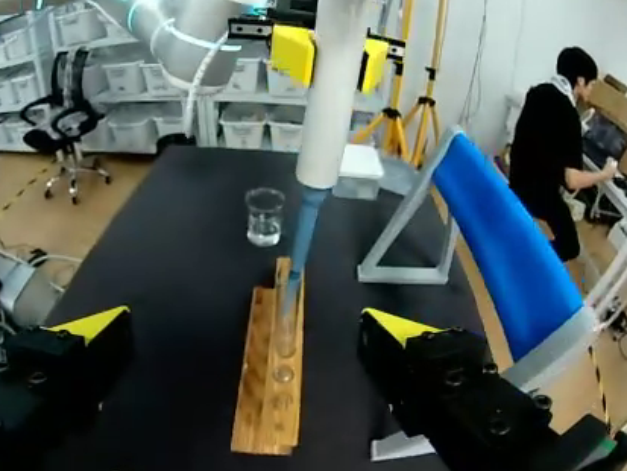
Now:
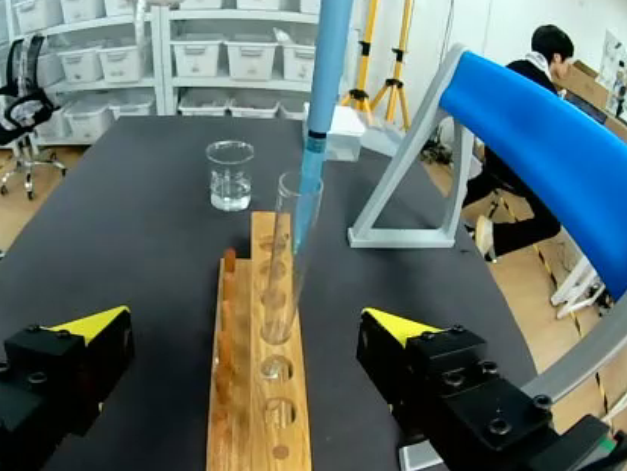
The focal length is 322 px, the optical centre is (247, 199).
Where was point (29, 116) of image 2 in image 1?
[75, 126]
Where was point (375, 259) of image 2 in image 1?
[378, 292]
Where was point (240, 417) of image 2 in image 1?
[259, 405]
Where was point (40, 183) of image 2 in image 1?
[84, 188]
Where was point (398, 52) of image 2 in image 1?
[431, 71]
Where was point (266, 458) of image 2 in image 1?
[270, 433]
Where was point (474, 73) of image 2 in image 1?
[459, 158]
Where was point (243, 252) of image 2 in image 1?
[269, 286]
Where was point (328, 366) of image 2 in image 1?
[326, 375]
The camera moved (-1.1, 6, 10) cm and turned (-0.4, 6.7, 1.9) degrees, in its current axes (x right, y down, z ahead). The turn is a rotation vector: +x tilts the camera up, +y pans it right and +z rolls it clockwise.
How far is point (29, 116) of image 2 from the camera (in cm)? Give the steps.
Same point in image 1: (75, 126)
Lens distortion: too large to triangulate
Depth by eye ≈ 153.7 cm
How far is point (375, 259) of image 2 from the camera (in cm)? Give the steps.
Same point in image 1: (378, 292)
Lens distortion: too large to triangulate
Depth by eye ≈ 38.2 cm
